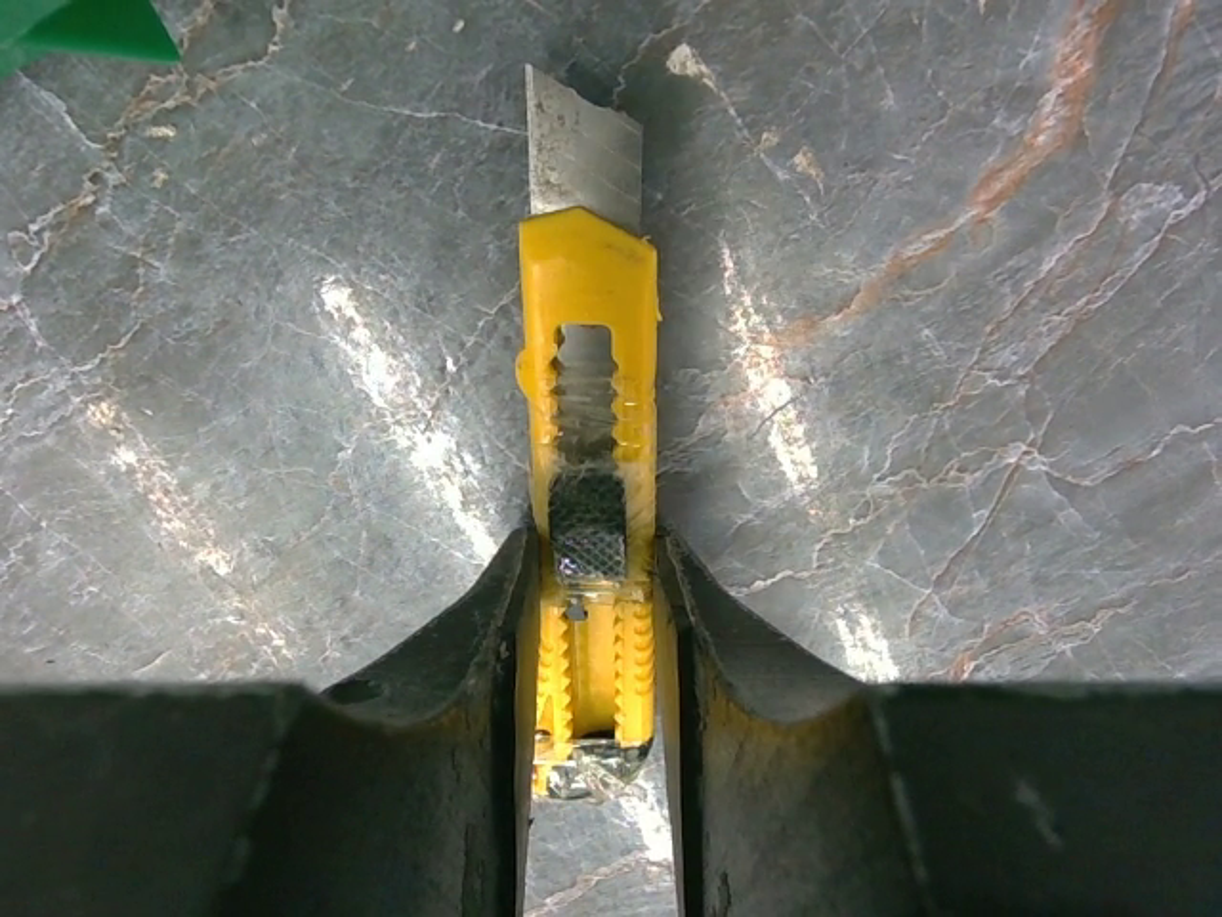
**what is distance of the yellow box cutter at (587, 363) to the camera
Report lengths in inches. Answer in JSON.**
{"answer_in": 5}

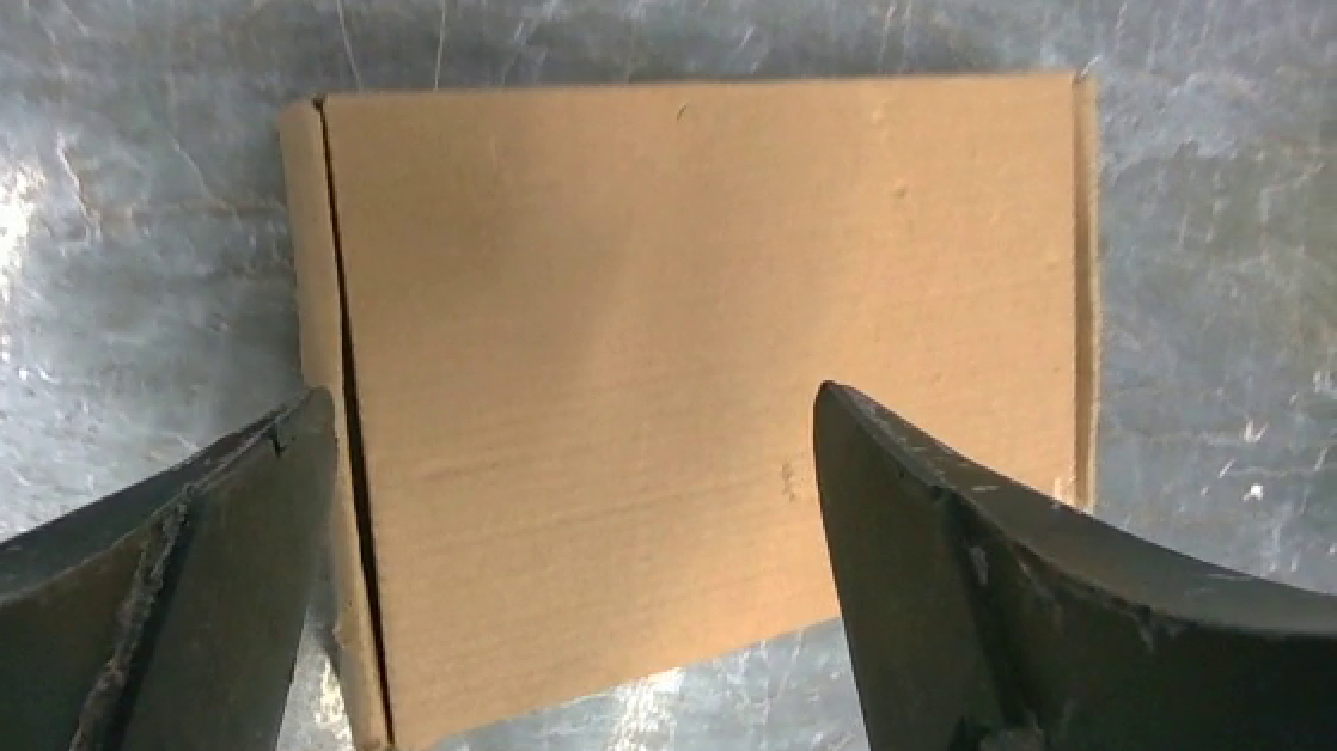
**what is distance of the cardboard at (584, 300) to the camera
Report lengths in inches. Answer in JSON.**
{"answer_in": 7}

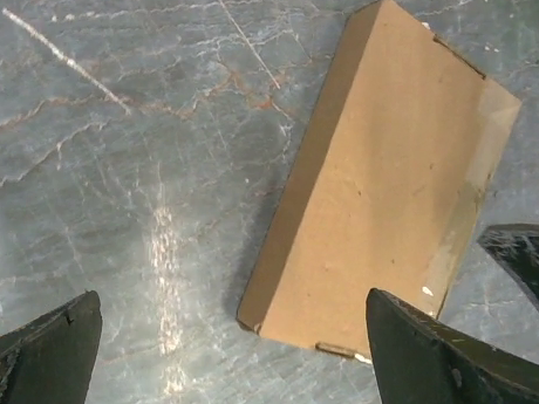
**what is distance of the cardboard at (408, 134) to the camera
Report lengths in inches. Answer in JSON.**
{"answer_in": 11}

